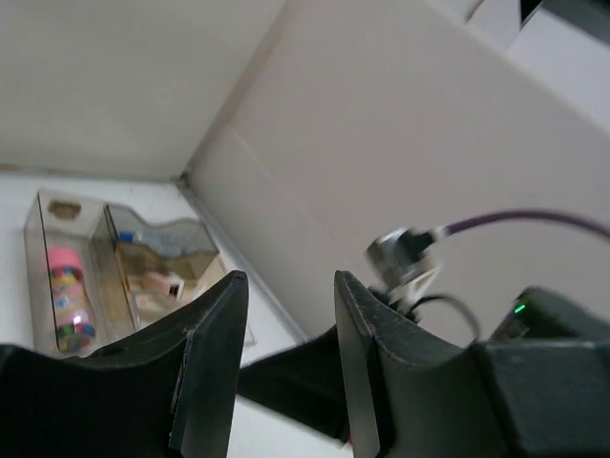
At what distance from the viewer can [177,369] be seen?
0.067 metres

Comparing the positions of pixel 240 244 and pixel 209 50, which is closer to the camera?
pixel 209 50

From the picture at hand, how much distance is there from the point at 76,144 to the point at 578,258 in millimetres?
776

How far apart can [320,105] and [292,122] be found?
66 millimetres

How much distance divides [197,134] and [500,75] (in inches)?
22.12

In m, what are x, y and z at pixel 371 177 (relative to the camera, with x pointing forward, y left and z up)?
(0.663, -0.115, 0.089)

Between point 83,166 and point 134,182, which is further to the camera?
point 134,182

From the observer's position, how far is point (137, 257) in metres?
0.515

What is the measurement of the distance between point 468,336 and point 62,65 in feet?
2.325

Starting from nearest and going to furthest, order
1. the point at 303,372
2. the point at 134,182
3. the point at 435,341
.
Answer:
the point at 435,341, the point at 303,372, the point at 134,182

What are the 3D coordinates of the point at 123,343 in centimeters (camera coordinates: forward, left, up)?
(7.9, 3.8, -2.4)

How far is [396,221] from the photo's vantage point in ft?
2.118

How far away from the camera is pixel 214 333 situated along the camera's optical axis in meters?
0.093

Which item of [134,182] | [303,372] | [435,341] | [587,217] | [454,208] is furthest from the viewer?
[134,182]

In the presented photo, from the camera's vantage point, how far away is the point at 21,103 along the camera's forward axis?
1.704ft

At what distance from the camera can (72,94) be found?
0.556m

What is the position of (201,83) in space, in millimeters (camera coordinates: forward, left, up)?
(702, 188, 265)

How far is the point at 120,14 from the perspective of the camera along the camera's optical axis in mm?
517

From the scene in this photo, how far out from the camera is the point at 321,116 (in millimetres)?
701

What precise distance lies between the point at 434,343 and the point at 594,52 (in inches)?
78.30

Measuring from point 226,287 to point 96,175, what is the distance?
0.666 metres

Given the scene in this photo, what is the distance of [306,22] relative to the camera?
0.701m

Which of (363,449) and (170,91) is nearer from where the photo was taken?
(363,449)
